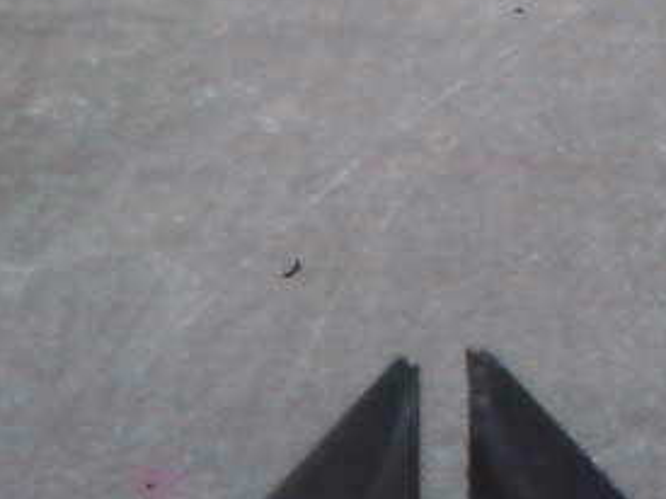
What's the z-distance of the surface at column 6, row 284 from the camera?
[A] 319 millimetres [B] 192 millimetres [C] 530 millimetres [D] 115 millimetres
[A] 319 millimetres
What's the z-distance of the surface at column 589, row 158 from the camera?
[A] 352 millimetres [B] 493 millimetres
[A] 352 millimetres
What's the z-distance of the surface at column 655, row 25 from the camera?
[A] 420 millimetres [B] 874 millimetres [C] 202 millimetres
[A] 420 millimetres
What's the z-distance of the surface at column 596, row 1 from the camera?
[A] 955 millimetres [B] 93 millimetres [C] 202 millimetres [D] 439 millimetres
[D] 439 millimetres
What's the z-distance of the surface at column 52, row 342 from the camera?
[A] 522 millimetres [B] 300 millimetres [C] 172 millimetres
[B] 300 millimetres
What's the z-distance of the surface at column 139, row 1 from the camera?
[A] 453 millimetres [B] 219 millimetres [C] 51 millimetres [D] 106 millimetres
[A] 453 millimetres
